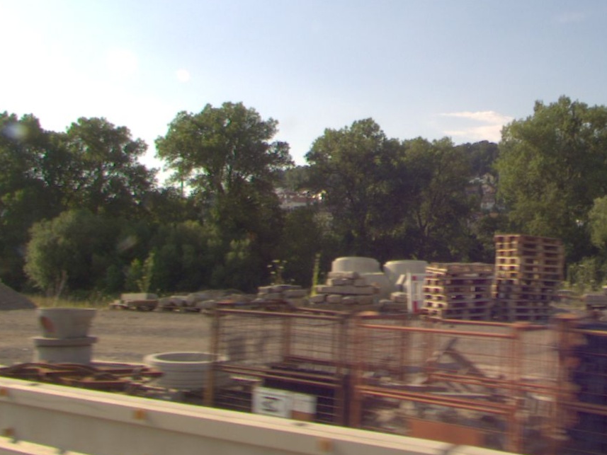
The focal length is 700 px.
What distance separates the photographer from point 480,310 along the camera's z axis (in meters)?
14.1

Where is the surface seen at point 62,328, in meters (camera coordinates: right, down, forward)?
(-2.45, 1.02, 7.99)

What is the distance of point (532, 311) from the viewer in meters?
13.9

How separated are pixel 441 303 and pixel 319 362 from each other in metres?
4.93

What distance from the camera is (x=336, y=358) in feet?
31.7

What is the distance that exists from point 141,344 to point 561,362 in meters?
6.34

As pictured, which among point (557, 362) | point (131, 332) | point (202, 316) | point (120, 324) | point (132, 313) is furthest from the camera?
point (132, 313)

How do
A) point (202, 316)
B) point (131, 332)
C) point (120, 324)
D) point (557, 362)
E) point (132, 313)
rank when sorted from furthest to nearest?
1. point (132, 313)
2. point (202, 316)
3. point (120, 324)
4. point (131, 332)
5. point (557, 362)

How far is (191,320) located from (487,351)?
6399 mm

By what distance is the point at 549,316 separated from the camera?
551 inches

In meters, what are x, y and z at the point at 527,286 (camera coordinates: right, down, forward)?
(4.63, 1.18, 13.85)

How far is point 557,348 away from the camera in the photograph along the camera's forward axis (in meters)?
10.1

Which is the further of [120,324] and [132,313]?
[132,313]

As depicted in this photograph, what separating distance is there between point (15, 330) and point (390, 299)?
810 cm

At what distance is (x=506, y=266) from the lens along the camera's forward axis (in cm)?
1429

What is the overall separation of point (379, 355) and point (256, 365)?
180cm

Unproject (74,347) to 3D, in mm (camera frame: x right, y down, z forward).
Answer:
(-2354, 1232, 8015)

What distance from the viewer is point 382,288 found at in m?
16.9

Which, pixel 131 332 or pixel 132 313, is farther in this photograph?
pixel 132 313

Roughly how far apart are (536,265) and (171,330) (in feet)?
25.1

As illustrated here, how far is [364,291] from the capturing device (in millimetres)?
14949

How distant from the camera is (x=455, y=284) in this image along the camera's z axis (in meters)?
14.3

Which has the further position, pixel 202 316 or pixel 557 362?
pixel 202 316
